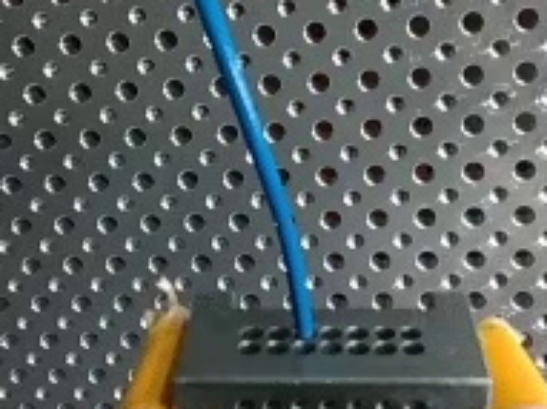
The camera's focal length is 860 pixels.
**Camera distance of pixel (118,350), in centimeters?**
around 41.2 cm

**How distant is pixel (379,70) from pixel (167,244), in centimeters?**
around 12.3 cm

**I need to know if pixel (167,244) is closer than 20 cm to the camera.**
no

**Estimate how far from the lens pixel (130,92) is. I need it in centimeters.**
around 36.3 cm

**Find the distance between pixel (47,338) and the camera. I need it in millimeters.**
around 418 mm

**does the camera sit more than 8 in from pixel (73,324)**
yes

